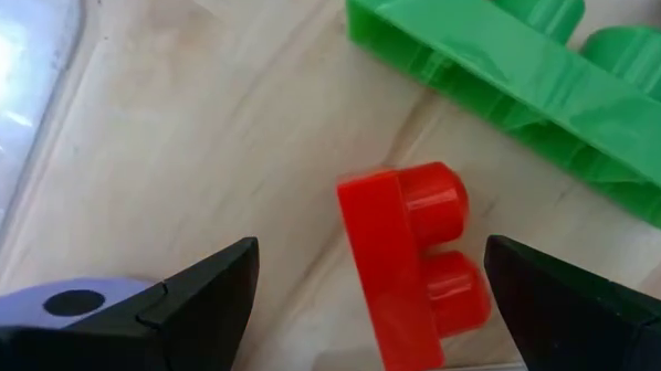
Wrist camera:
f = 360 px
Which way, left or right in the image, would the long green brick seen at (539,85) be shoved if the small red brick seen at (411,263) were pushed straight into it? right
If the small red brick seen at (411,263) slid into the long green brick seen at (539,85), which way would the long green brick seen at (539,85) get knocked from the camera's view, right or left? right
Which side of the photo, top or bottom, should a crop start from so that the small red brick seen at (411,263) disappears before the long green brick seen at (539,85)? bottom
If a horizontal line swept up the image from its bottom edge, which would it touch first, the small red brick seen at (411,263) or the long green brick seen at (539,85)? the small red brick
